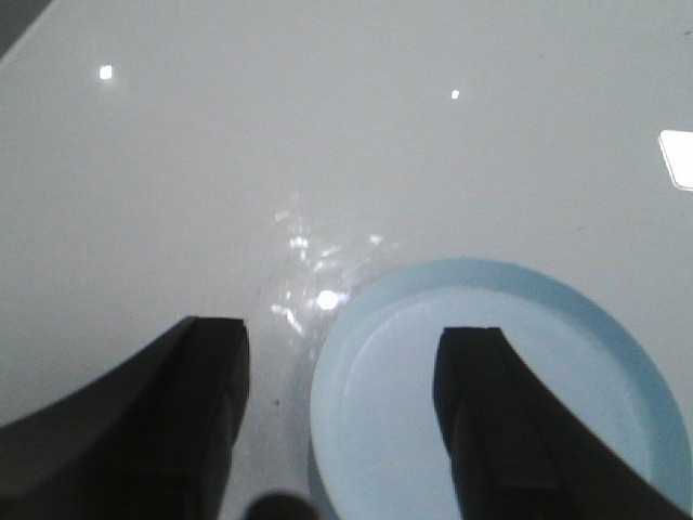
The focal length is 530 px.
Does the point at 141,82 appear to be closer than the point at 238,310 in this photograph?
No

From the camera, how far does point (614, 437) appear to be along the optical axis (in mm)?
283

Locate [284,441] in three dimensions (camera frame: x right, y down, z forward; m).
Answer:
(-0.032, 0.105, 0.273)

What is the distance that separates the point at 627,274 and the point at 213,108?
325 mm

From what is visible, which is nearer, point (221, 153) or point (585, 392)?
point (585, 392)

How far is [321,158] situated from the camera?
1.305 feet

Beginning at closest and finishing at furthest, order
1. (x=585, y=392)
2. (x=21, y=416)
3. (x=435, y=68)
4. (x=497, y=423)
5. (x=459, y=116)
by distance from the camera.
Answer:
(x=497, y=423), (x=21, y=416), (x=585, y=392), (x=459, y=116), (x=435, y=68)

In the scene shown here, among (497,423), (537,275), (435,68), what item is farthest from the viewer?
(435,68)

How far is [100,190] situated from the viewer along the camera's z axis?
370mm

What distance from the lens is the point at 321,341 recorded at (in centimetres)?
30.8

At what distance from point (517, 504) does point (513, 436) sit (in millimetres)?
11

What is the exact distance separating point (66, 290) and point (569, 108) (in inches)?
15.66

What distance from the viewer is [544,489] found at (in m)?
0.071

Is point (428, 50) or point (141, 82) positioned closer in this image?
point (141, 82)

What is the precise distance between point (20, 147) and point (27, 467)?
397 millimetres

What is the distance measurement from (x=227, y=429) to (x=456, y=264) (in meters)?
0.267

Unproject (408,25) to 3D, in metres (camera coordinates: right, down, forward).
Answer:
(0.059, -0.202, 0.514)

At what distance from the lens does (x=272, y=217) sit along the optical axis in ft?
1.188

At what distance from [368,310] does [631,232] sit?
193mm

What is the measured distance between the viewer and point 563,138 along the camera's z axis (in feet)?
1.385

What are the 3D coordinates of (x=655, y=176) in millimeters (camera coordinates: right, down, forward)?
(230, -45, 400)

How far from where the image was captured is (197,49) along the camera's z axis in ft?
1.560

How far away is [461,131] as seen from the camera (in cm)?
42.2
